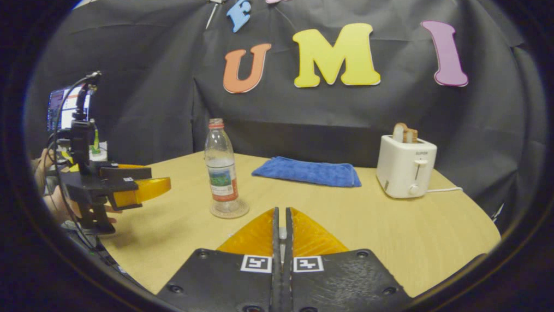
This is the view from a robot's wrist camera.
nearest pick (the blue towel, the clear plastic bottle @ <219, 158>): the clear plastic bottle
